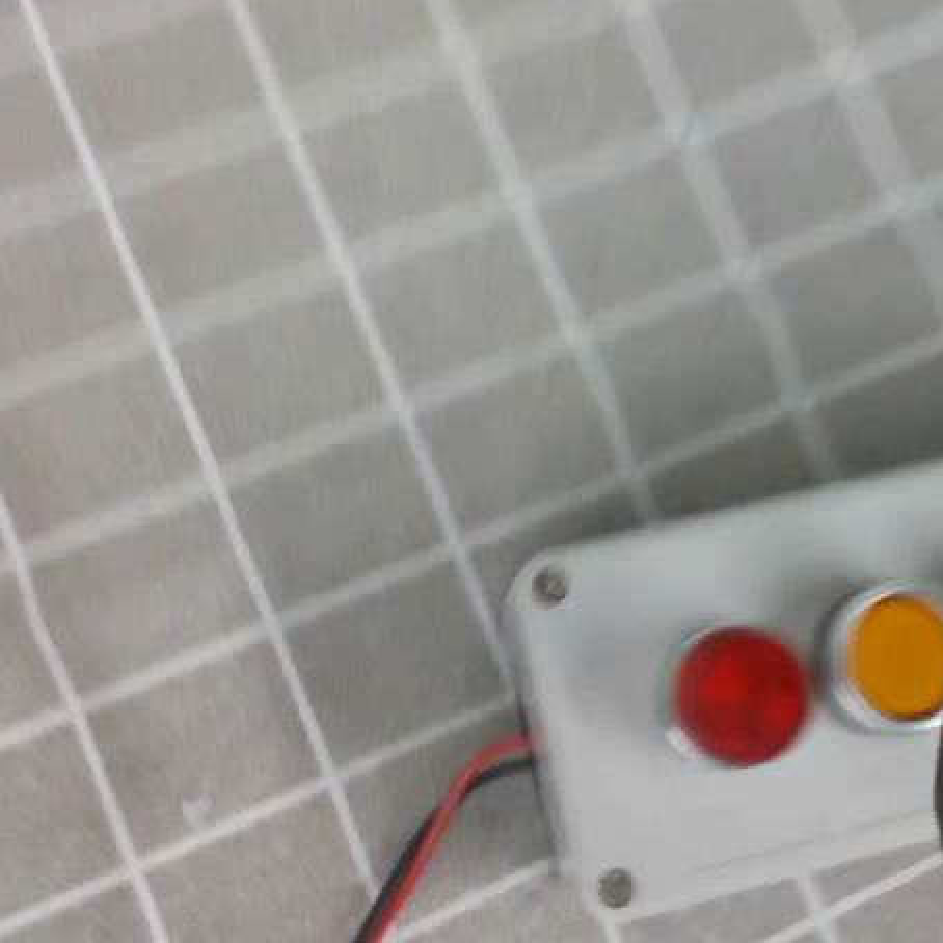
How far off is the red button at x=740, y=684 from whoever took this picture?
8.9 in
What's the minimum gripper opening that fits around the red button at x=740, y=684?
1.0 in
